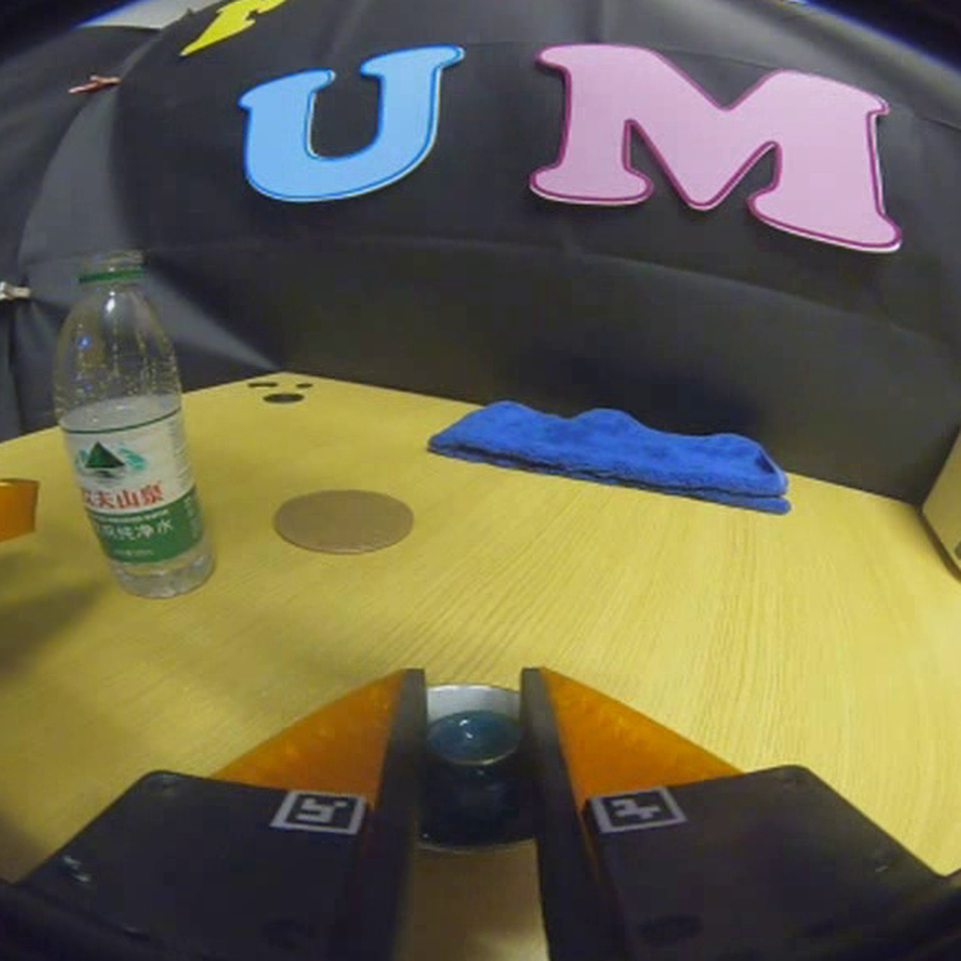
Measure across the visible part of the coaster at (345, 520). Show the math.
Physical size ~ 11.6 cm
Edges: (274, 521), (412, 521)
Size in the image = 412 - 274 = 138 px
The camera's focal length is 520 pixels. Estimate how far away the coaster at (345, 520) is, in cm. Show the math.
Depth = focal length * physical size / size in the image = 520 * 11.6 / 138 = 43.7 cm
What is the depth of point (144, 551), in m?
0.27
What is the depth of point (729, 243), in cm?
44.9
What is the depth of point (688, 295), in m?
0.51
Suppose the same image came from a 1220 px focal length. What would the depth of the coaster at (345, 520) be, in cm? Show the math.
Depth = focal length * physical size / size in the image = 1220 * 11.6 / 138 = 102.6 cm
